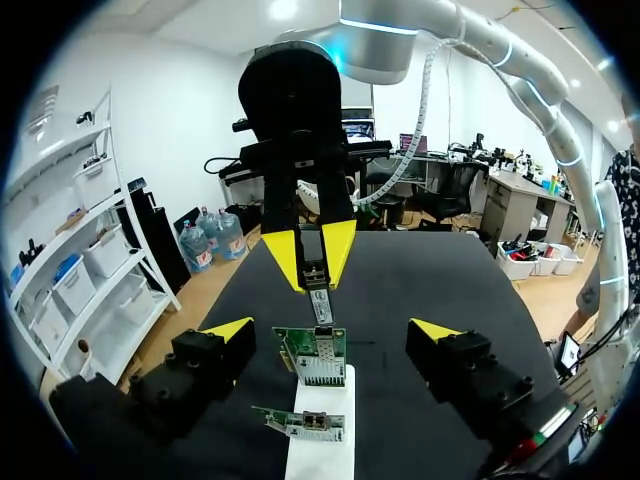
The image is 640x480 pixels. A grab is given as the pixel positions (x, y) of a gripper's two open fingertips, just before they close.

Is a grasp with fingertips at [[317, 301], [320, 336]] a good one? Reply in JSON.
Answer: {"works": false, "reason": "misses"}

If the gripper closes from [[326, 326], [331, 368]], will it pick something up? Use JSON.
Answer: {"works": true}

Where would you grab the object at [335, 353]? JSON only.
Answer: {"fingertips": [[267, 344], [357, 339]]}

